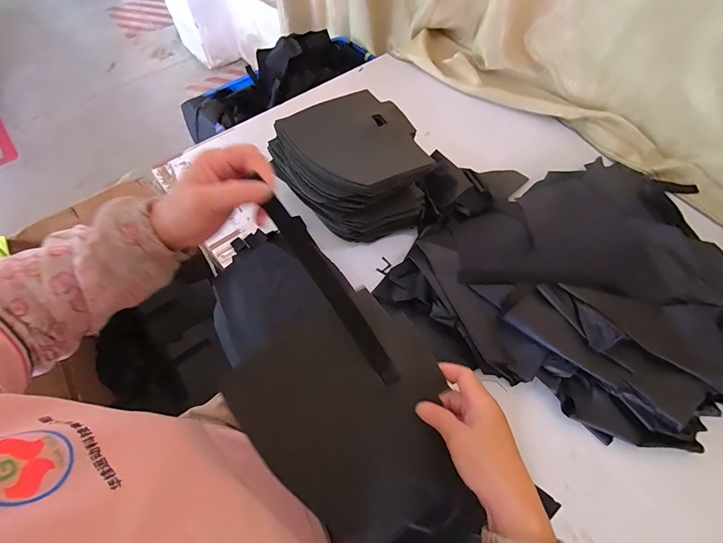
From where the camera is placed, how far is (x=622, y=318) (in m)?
0.50

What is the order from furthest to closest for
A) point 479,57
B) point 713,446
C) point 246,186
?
point 479,57, point 713,446, point 246,186

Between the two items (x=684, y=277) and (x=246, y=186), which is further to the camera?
(x=684, y=277)

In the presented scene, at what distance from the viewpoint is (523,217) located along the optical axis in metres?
0.60

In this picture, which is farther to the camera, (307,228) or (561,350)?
(307,228)

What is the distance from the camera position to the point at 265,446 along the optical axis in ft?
1.88

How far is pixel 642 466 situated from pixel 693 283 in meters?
0.28

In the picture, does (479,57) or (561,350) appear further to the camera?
(479,57)

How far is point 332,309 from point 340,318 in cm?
2.2

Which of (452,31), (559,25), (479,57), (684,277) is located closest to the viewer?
(684,277)

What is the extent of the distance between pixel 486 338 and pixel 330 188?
0.34m

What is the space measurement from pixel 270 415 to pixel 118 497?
382mm

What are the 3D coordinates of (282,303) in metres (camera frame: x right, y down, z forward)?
(-0.139, 0.056, 0.605)

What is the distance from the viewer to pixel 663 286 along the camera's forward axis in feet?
1.68

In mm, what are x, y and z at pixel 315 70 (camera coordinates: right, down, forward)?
(-151, -660, 1129)

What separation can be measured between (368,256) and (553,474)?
41.7cm

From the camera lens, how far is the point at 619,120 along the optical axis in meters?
0.75

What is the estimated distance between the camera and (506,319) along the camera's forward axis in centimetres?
51.1

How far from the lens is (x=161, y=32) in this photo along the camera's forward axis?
2.15 meters

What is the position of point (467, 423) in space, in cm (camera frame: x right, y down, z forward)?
(10.0, 14.2, 32.2)

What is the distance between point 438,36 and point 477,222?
26.59 inches

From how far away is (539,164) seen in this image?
77.2 cm

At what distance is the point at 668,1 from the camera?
627 millimetres
